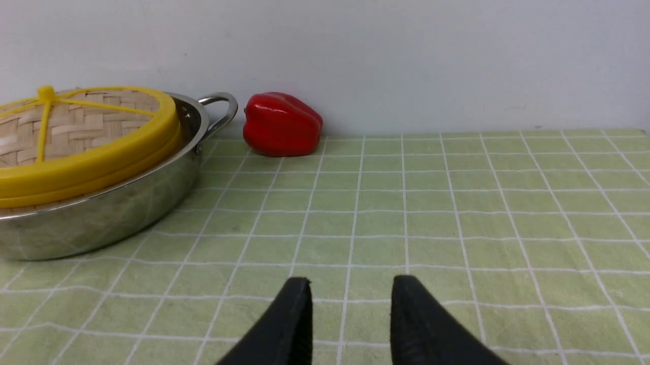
What is the Euclidean distance between pixel x=579, y=188 and pixel x=280, y=32? Measure in cm. -> 36.3 cm
What is the Euclidean distance between pixel x=478, y=224 and pixel x=332, y=31? Measure in cm. -> 27.6 cm
What is the Euclidean distance between pixel x=218, y=244 and pixel x=481, y=257? Measure in cm. -> 23.0 cm
Tell me how far into the scene pixel x=218, y=244 sits, measured from the camera. Measure in cm. -> 41.9 cm
Nearer to camera: pixel x=478, y=224, or pixel x=332, y=31? -> Pixel x=478, y=224
Estimate how far from the lens pixel x=579, y=188 is. Measure in cm. -> 45.3 cm
checking depth order, pixel x=552, y=78 or pixel x=481, y=257 nearer the camera? -> Pixel x=481, y=257
Find the depth of pixel x=280, y=32. Measure in cm. -> 53.6 cm
